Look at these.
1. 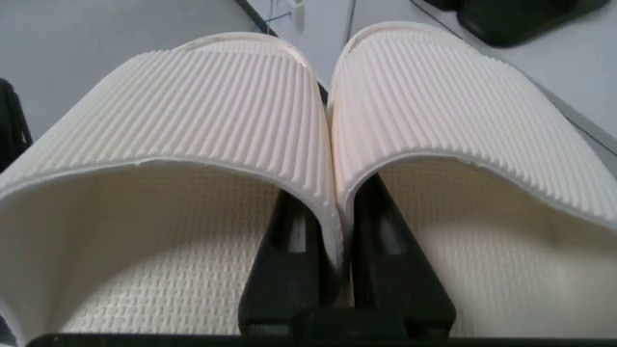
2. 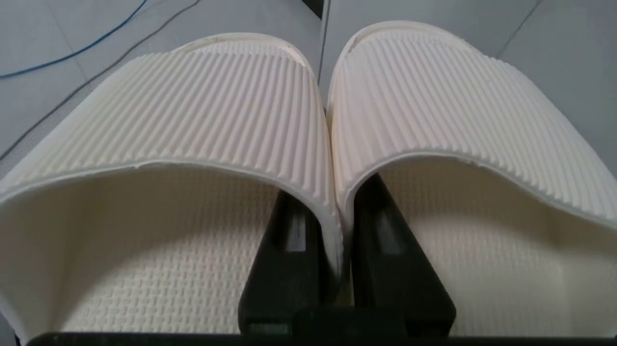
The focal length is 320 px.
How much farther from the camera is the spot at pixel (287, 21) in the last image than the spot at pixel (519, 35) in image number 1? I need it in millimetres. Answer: 543 mm
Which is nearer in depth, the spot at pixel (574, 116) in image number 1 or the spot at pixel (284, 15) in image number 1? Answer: The spot at pixel (574, 116) in image number 1
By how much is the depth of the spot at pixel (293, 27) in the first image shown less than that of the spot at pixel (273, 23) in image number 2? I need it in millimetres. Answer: 484 mm
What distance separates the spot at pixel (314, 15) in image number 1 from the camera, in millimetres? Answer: 411 mm
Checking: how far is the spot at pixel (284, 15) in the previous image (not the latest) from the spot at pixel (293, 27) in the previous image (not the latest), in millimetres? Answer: 22 mm
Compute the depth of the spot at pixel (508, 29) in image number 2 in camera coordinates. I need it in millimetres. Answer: 452 mm
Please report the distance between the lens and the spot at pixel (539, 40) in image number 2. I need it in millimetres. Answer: 429 mm
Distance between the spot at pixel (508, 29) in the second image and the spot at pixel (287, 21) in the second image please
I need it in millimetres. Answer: 599 mm
